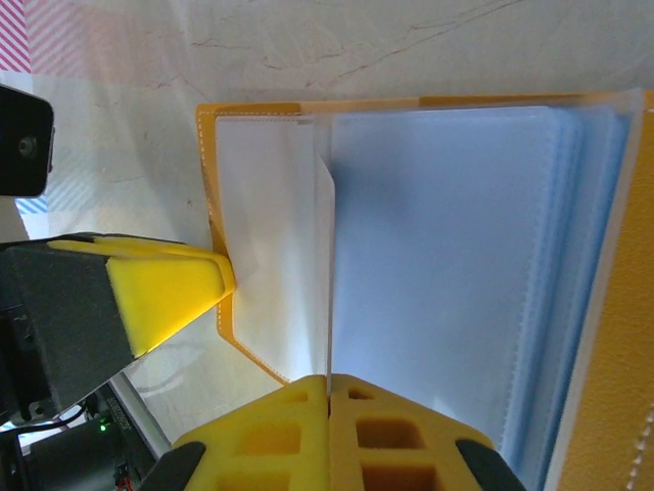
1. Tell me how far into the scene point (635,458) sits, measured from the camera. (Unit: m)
0.075
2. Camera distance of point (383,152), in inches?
4.1
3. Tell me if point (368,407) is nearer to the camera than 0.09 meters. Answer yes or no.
Yes
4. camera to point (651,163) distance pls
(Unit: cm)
6.8
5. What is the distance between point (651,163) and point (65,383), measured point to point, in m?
0.171
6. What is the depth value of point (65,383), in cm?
13.7
